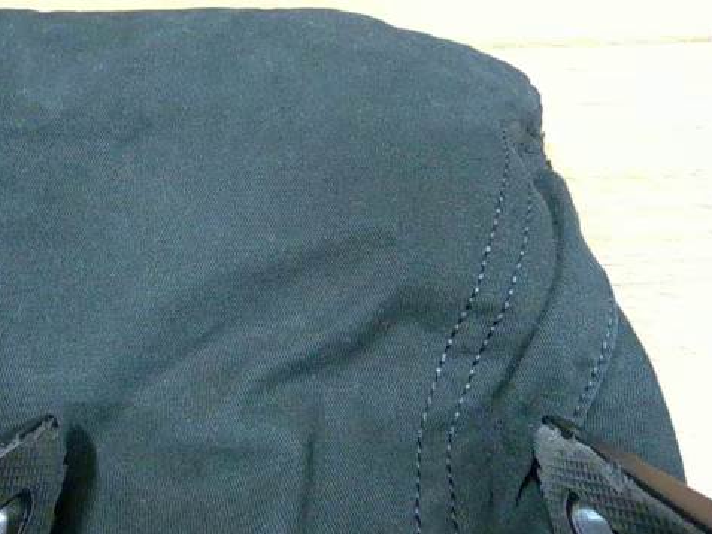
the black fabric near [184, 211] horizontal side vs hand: Left
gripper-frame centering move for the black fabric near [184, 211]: 32 mm left, 28 mm up
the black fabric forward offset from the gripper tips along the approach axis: 55 mm
